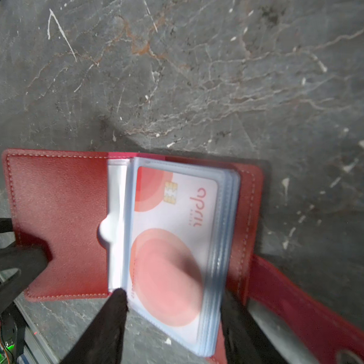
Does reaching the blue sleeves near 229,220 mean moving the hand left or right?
The blue sleeves near 229,220? right.

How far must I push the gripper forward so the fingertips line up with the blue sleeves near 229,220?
Around 1.7 cm to go.

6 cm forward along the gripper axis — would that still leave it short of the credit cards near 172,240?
No

